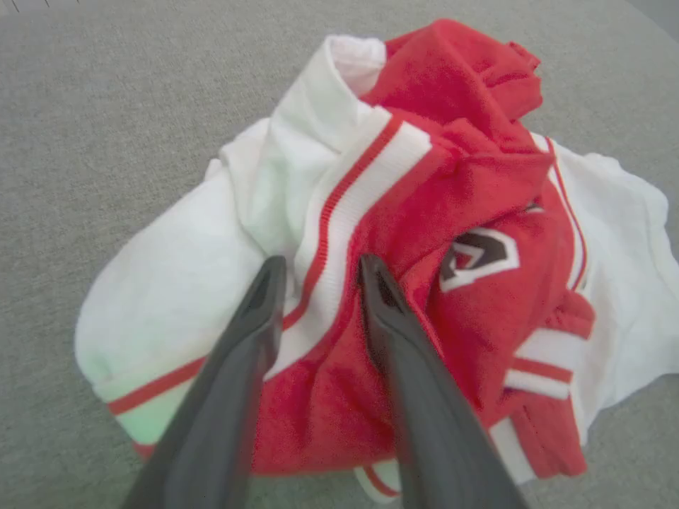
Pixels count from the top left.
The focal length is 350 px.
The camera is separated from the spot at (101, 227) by 124mm.
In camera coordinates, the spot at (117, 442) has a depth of 100mm.
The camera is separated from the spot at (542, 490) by 131mm.
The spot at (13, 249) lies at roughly 113mm from the camera.
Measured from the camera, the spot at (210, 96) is 164mm away.
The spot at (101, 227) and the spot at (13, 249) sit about 30mm from each other.
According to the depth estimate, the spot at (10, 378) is 98mm from the camera.
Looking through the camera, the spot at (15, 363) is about 100mm away.
